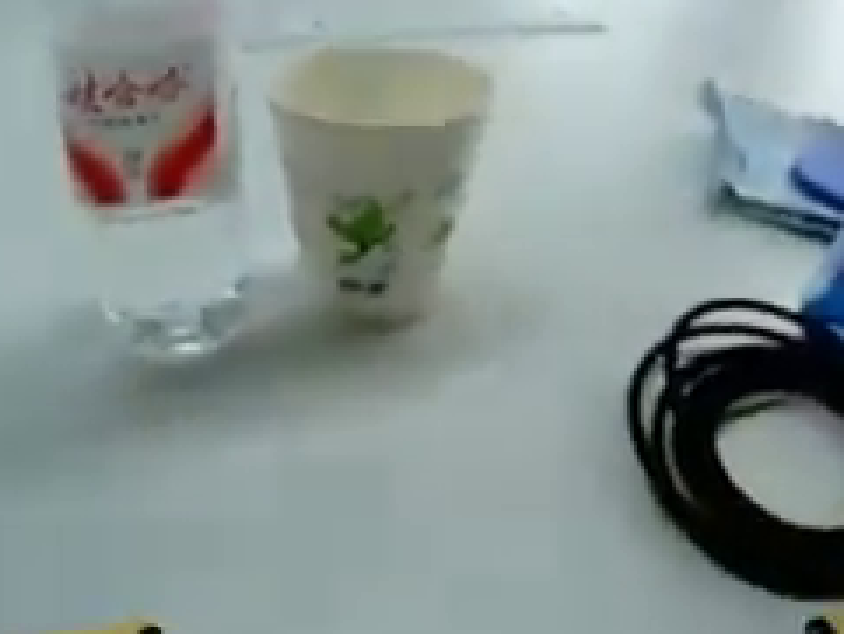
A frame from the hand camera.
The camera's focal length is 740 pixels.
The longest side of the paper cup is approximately 97 millimeters.
